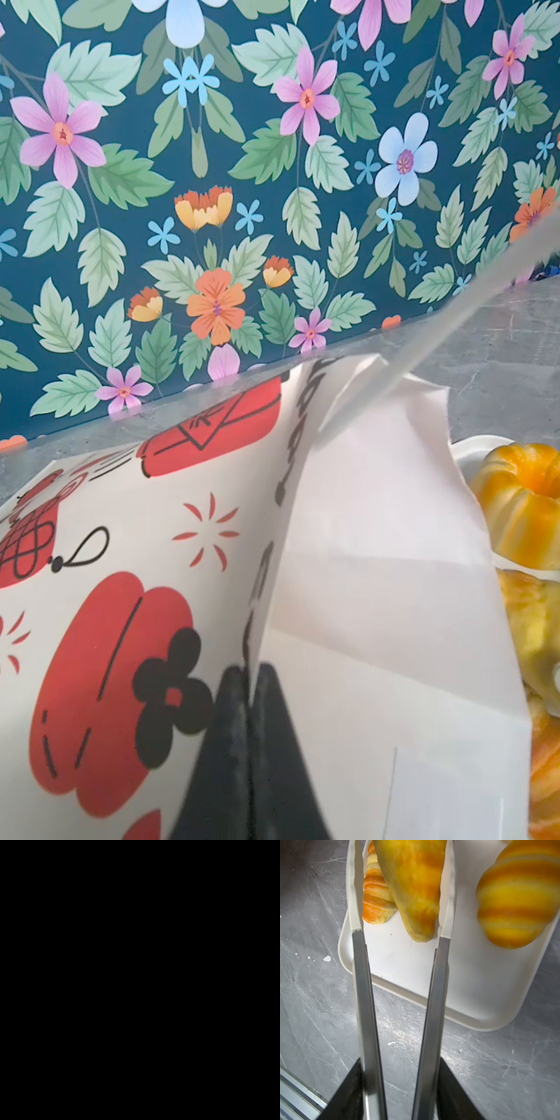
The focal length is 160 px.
(1) How far do I need to slide sideways to line up with the tray at (x=468, y=990)?
A) right: 7.8 centimetres
B) left: 7.8 centimetres
Solution: A
(2) How close are the fingertips to the croissant at (x=412, y=883), distance-wise?
A) 137.2 centimetres
B) 13.0 centimetres
C) 28.6 centimetres
D) 62.6 centimetres
Solution: B
(3) How far forward until the jaws are level with the tray at (x=468, y=990)?
A) 4.7 centimetres
B) 8.7 centimetres
Solution: B
